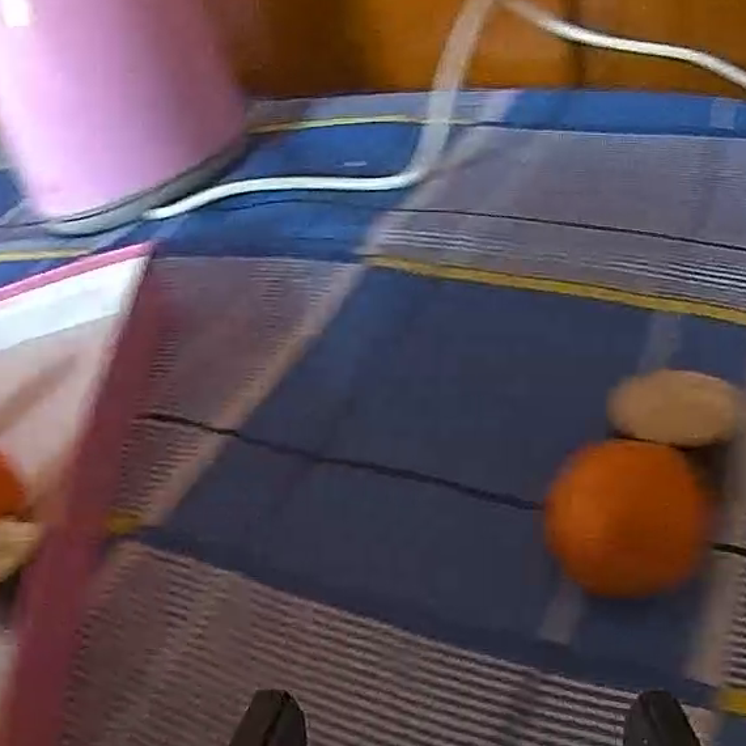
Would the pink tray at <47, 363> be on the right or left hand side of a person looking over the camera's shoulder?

left

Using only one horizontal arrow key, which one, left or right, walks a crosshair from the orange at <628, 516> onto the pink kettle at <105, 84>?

left

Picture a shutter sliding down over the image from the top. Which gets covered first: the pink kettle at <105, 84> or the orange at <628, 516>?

the pink kettle

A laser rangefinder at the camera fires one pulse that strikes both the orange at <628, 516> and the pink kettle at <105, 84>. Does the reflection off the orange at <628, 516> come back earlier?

yes

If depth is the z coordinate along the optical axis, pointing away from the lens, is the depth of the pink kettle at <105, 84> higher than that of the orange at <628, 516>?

yes

